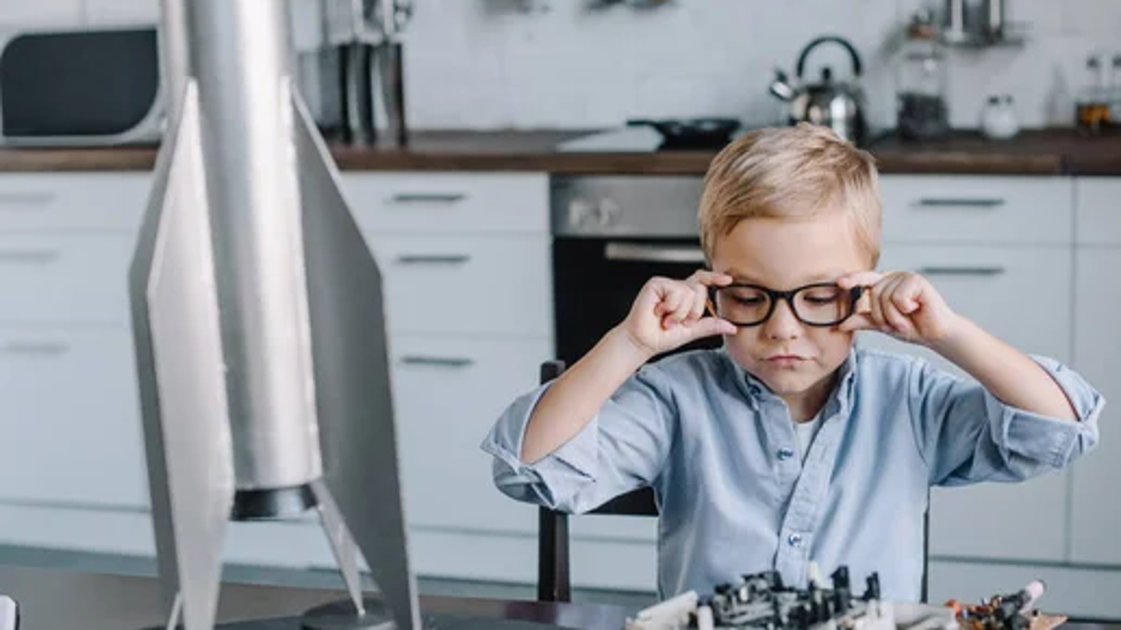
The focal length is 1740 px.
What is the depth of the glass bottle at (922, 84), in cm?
405.9
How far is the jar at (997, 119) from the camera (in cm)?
393.2
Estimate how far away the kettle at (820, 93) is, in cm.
385.4
